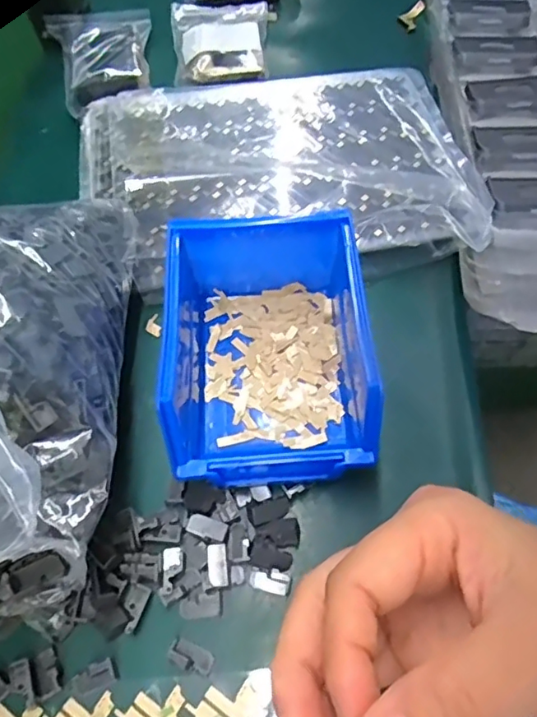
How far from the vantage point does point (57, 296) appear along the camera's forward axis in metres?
0.272

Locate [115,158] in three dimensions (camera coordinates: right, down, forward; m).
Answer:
(-0.117, -0.153, 0.419)

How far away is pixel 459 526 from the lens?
16.2 centimetres

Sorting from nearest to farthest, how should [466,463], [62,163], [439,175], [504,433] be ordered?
[466,463]
[439,175]
[62,163]
[504,433]

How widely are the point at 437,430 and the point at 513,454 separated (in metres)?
0.898

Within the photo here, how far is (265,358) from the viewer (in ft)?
1.133

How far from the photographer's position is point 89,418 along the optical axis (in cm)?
25.3

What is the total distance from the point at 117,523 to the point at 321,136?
12.40 inches

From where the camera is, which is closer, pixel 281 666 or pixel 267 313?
pixel 281 666

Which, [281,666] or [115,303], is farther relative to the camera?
[115,303]

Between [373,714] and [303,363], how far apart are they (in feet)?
0.733

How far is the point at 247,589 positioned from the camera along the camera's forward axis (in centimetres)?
29.1

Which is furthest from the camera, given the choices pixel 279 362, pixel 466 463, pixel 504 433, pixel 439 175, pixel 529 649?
pixel 504 433

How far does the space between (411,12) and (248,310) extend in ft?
1.235

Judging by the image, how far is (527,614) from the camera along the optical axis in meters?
0.138

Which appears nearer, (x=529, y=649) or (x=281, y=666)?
(x=529, y=649)

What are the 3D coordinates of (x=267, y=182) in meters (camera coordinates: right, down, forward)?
(-0.001, -0.129, 0.400)

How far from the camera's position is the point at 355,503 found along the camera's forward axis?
1.025 ft

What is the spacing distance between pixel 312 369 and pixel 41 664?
0.208 meters

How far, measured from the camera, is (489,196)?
0.388m

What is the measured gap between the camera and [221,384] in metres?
0.340

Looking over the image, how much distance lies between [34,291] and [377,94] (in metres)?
0.321

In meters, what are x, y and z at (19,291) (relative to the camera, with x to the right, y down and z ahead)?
(-0.117, -0.032, 0.260)
